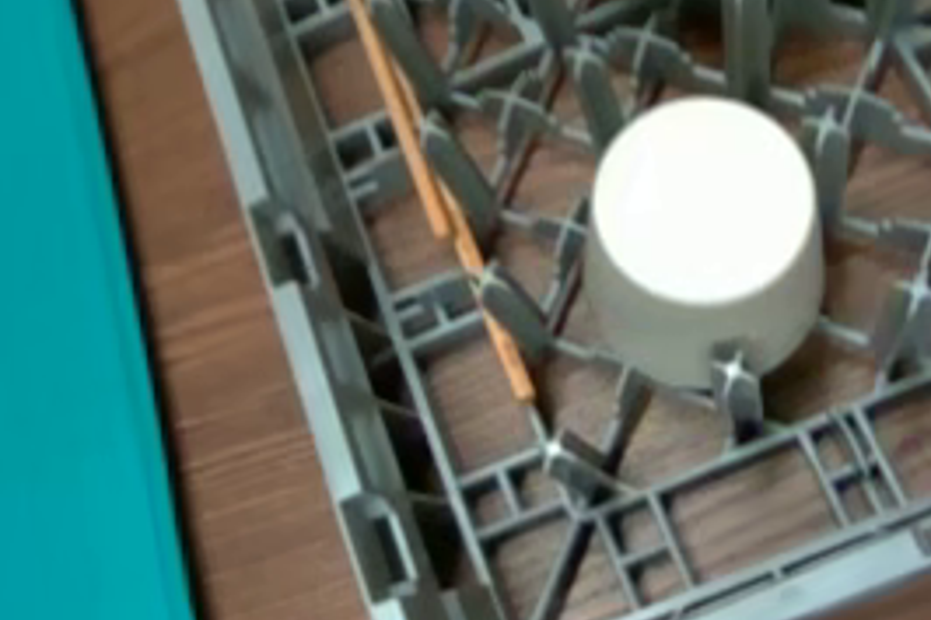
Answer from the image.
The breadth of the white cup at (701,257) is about 5.8 cm.
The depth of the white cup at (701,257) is 28.9 cm.
